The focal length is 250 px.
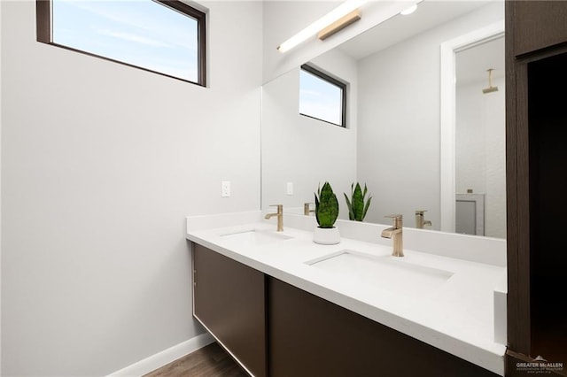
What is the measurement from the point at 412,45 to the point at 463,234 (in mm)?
803

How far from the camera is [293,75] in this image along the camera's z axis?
1.68 meters

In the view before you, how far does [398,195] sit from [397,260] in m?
0.31

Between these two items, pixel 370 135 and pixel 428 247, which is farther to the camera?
pixel 370 135

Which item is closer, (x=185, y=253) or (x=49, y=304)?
(x=49, y=304)

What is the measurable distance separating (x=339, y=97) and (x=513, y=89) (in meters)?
1.00

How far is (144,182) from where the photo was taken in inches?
53.9

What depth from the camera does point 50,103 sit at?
112 centimetres

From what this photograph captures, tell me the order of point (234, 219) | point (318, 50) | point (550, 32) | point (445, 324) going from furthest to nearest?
1. point (234, 219)
2. point (318, 50)
3. point (445, 324)
4. point (550, 32)

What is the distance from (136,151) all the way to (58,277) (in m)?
0.68

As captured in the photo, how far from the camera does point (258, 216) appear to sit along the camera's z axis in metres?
1.89

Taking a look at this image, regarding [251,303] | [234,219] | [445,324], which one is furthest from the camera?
[234,219]

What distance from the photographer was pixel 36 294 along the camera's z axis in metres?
1.10

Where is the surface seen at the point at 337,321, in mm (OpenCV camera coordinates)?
(149, 365, 689)

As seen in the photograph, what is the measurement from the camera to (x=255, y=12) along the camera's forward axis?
6.07 feet

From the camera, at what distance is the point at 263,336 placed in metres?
0.93

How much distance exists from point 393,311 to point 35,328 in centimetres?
147

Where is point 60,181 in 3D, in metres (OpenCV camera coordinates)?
(-1.01, -0.03, 1.14)

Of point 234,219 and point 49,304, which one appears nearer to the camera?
point 49,304

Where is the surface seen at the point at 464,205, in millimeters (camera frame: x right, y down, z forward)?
(679, 65, 945)

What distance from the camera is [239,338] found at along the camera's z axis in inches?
43.2

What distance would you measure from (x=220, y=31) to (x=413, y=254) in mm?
1743

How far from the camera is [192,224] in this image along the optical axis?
5.04ft
